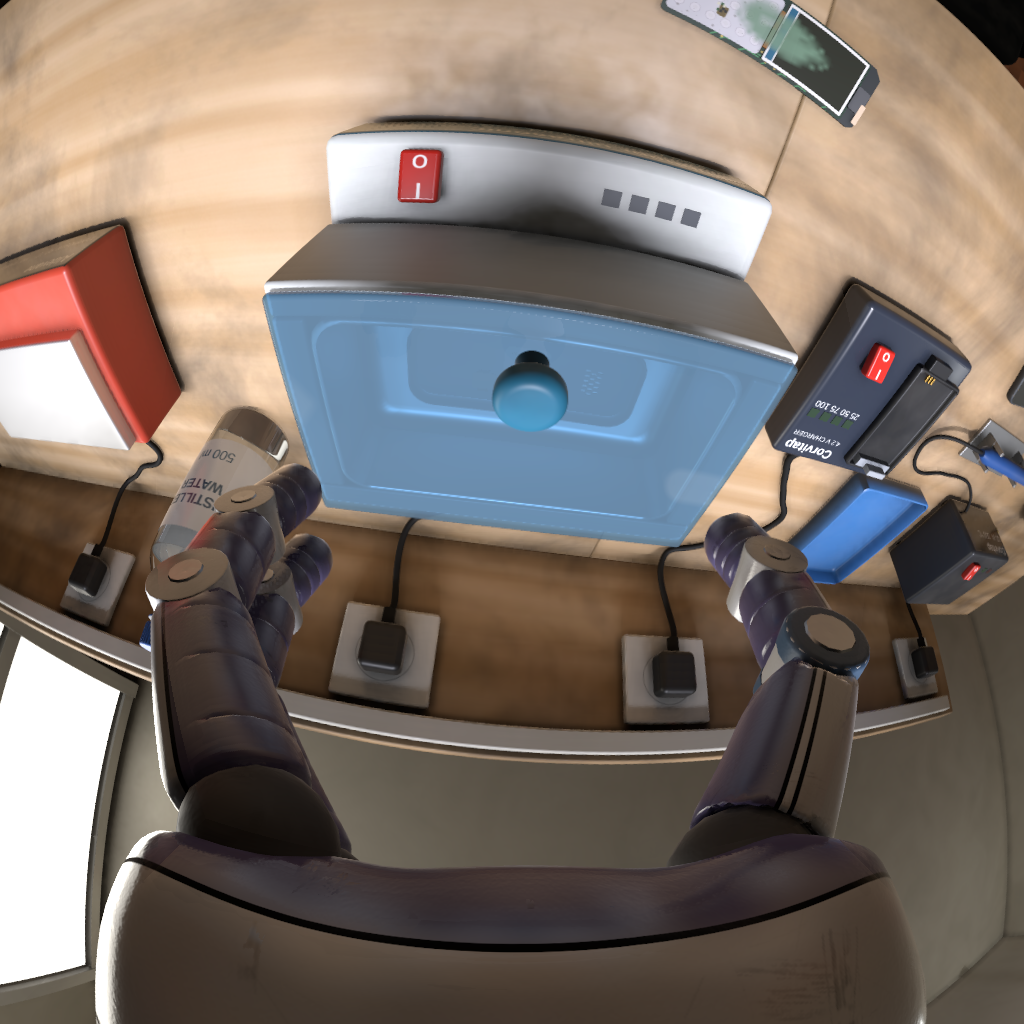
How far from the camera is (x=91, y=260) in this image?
151 mm

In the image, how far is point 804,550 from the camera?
0.411 meters

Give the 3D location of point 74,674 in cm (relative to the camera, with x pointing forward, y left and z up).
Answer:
(84.5, 131.7, -48.9)

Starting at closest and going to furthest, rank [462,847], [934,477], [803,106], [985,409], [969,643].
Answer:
[803,106] < [985,409] < [934,477] < [462,847] < [969,643]

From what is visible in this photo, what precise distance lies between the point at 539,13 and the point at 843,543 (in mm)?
511

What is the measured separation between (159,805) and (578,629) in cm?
158.1

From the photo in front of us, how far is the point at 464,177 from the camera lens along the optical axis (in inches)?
5.51

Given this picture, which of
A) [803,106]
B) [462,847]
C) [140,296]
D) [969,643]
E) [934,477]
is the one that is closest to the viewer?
[803,106]

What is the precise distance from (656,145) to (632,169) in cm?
5.1

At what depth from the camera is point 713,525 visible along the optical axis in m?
0.125

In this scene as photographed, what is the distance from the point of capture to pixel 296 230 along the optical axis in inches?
7.69

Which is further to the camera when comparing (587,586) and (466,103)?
(587,586)

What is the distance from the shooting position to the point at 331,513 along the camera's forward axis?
41.8cm

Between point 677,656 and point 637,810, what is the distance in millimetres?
1214

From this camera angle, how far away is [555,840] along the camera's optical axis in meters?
1.129

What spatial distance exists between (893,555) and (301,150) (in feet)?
2.091

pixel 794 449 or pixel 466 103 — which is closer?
pixel 466 103

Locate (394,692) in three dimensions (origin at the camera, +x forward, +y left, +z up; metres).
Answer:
(0.338, 0.095, -0.146)

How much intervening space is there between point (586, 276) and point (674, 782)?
158.6cm

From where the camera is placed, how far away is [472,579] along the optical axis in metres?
0.417

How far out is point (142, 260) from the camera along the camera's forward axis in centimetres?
19.4

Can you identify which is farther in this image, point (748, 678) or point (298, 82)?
point (748, 678)

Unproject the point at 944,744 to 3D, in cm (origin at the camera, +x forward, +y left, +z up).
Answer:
(134.3, -222.8, -119.8)
